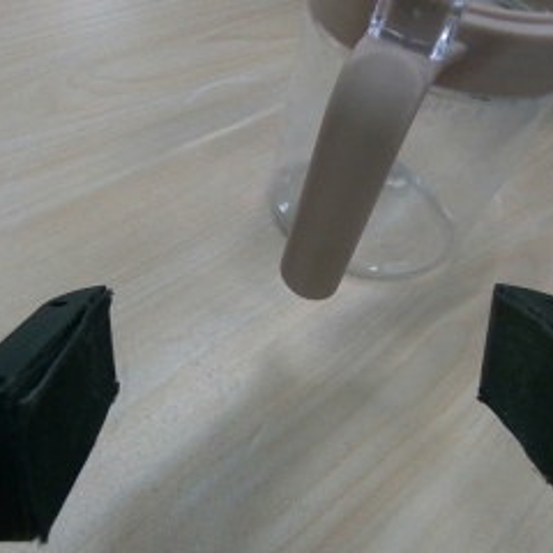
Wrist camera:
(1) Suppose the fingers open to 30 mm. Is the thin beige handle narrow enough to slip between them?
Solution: yes
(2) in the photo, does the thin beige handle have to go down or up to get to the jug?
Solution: down
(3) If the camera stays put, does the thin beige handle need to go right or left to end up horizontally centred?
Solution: left
